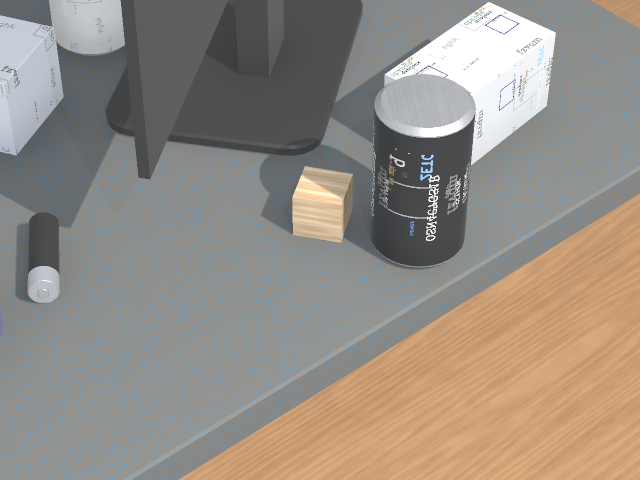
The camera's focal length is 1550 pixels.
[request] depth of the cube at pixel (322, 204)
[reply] The depth is 42.1 inches.
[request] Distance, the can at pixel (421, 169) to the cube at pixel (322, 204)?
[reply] roughly 3.6 inches
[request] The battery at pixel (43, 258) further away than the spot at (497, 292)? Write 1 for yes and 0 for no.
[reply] 0
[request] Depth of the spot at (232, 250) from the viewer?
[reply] Around 42.6 inches.
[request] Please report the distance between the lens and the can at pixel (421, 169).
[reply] It's about 39.6 inches away.
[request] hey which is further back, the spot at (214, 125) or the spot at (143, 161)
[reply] The spot at (214, 125) sits farther back.
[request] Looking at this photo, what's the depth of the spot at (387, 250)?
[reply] It's roughly 41.9 inches from the lens.
